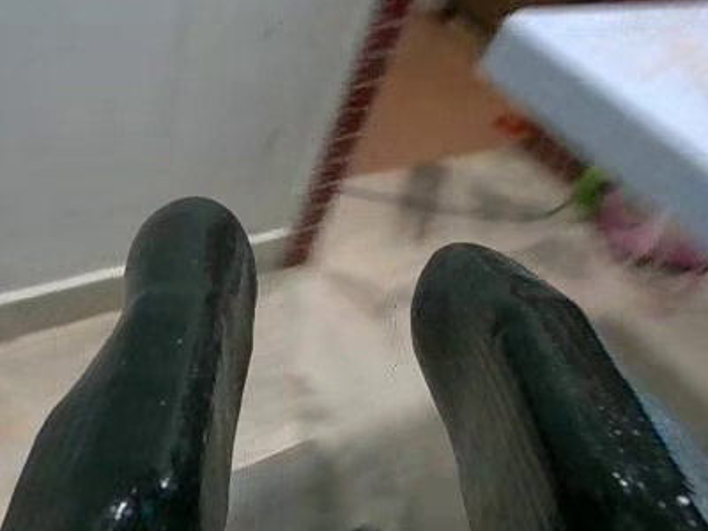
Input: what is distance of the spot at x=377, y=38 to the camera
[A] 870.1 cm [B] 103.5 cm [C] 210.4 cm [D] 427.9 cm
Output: B
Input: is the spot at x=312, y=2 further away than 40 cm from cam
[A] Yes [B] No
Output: A
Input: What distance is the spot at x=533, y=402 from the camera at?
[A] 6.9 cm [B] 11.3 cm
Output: A
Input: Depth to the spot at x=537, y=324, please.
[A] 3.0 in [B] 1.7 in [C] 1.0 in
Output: A
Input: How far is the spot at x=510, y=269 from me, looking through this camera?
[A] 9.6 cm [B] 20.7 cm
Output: A
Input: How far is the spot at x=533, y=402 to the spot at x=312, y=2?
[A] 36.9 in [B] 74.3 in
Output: A
